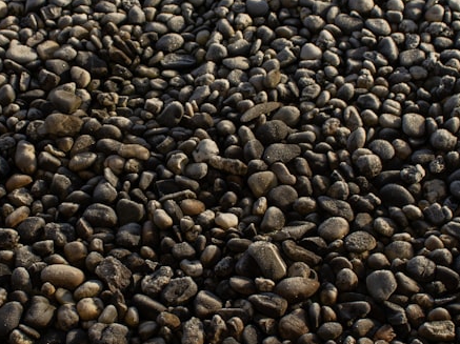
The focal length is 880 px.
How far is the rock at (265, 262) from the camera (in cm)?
247.5
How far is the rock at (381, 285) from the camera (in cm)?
243.4
